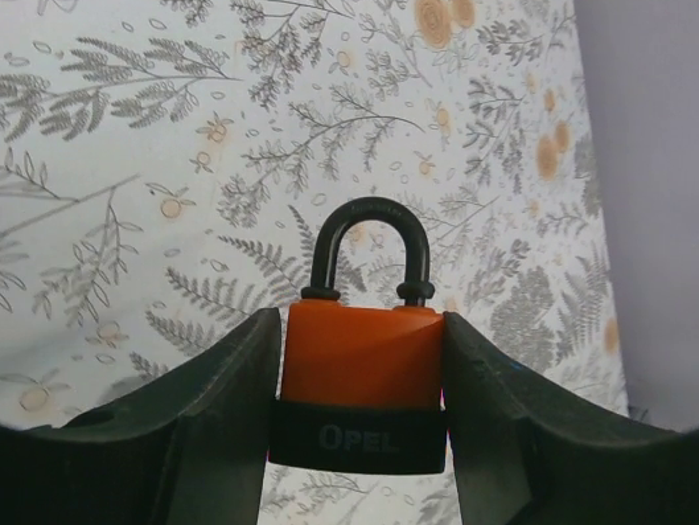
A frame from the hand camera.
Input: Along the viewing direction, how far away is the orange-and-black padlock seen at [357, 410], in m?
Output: 0.13 m
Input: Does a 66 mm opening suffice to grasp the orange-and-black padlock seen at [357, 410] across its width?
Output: yes
